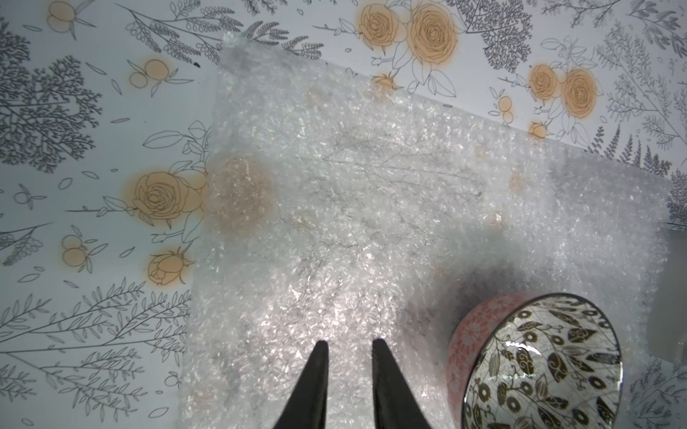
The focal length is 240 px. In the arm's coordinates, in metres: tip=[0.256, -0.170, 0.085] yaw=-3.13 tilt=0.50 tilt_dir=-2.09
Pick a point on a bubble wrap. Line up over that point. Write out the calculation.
Bubble wrap: at (387, 209)
Going straight down, the gripper lands at: (319, 287)
Offset right in the picture ≈ 0.050 m
Offset up in the picture ≈ 0.049 m
Picture right, in the arm's axes = (cos(yaw), sin(yaw)) = (cos(-3.13), sin(-3.13)) = (-1.000, -0.012)
Picture up, in the arm's axes = (-sin(yaw), cos(yaw)) = (0.012, -1.000)
Move = offset right · picture right + offset up · picture up = 0.050 · (-1.000, -0.012) + 0.049 · (0.012, -1.000) = (-0.049, -0.050) m
New position = tip + move = (0.256, -0.170) + (-0.049, -0.050) = (0.207, -0.220) m
Length of the move = √((-0.049)² + (-0.050)²) = 0.070 m
Lined up before moving (within 0.02 m)? 0.070 ≥ 0.02, so no
